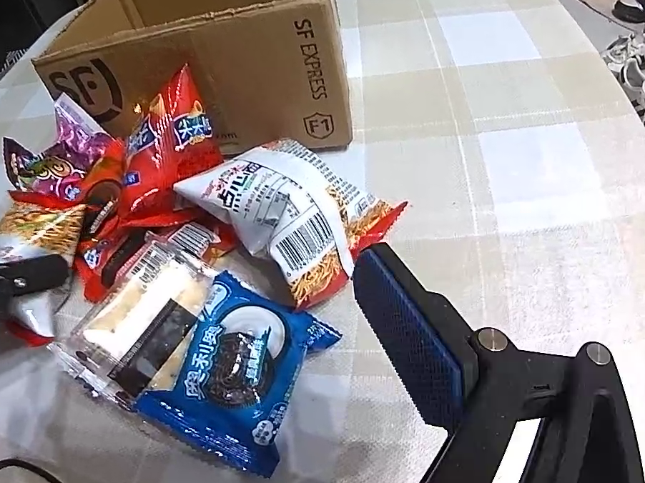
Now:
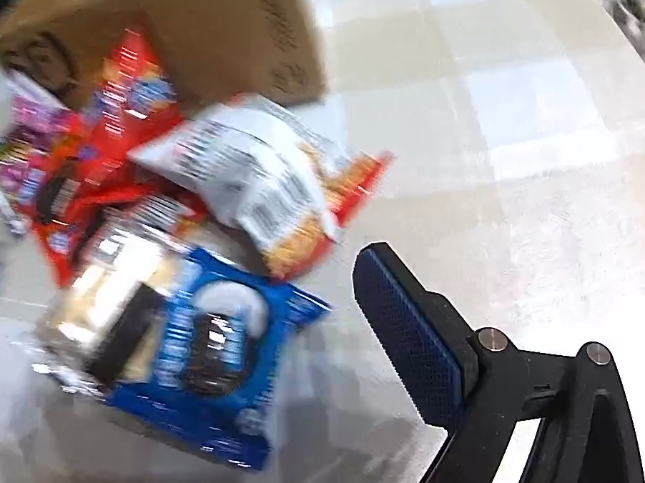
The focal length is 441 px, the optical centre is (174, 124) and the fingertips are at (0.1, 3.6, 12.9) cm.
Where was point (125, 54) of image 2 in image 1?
[171, 90]
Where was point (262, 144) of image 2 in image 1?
[293, 185]
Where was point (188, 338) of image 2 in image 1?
[211, 352]
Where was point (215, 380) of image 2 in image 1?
[235, 392]
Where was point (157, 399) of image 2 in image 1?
[179, 408]
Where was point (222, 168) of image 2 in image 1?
[257, 204]
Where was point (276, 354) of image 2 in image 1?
[292, 374]
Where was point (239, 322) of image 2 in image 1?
[260, 342]
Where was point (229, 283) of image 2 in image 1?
[253, 307]
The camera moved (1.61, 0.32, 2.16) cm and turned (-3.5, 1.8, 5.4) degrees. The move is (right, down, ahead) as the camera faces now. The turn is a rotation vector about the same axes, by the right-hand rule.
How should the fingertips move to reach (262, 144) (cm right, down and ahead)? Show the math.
Match in image 1: (293, 185)
Lens distortion: too large to triangulate
Depth: about 19.3 cm
Right of the camera = (x - centre x) * depth / focal length = (262 - 174) * 19.3 / 441 = 3.9 cm
Down from the camera = (y - centre y) * depth / focal length = (144 - 124) * 19.3 / 441 = 0.9 cm
Offset = (right, down, depth) - fingertips = (3.9, 0.9, 19.3) - (0.1, 3.6, 12.9) = (3.8, -2.7, 6.4) cm
Between the fingers? no
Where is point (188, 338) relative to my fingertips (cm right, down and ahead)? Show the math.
Match in image 1: (211, 352)
Lens distortion: too large to triangulate
Depth: about 16.4 cm
Right of the camera: about 0.6 cm
Down from the camera: about 8.7 cm
Offset = (right, down, depth) - fingertips = (0.6, 8.7, 16.4) - (0.1, 3.6, 12.9) = (0.5, 5.1, 3.5) cm
Between the fingers? no
